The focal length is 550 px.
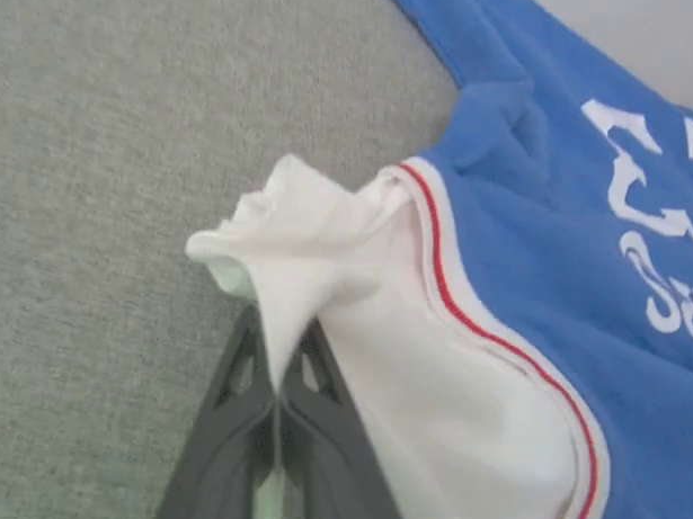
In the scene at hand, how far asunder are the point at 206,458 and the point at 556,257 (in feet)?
0.504

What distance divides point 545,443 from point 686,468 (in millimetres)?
81

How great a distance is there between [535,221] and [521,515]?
3.72 inches

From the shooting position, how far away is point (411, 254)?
0.534 feet

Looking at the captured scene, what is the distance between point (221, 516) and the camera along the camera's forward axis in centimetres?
6.3

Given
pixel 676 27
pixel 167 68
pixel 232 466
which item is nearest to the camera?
pixel 232 466

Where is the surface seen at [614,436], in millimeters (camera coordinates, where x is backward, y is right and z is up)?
(-169, 77, -51)

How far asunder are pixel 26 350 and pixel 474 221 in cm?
13.3

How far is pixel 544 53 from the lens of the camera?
11.05 inches

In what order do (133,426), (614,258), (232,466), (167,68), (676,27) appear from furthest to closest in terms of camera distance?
(676,27) → (614,258) → (167,68) → (133,426) → (232,466)

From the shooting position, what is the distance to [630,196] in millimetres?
258

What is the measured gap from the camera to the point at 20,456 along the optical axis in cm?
11.1

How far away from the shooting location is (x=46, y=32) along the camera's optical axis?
0.156 m

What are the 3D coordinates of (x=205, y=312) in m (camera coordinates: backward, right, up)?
(-0.141, -0.036, -0.014)

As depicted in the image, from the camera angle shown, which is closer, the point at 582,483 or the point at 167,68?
the point at 582,483

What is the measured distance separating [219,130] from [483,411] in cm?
11.0

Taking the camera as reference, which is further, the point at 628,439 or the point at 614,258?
the point at 614,258

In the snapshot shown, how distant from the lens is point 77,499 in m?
0.113

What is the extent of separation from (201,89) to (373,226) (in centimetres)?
7.3

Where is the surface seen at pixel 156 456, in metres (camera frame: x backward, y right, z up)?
(-0.123, -0.043, -0.044)

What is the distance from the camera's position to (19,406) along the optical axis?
114 millimetres

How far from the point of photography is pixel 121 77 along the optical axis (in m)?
0.161

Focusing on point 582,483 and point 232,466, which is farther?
point 582,483
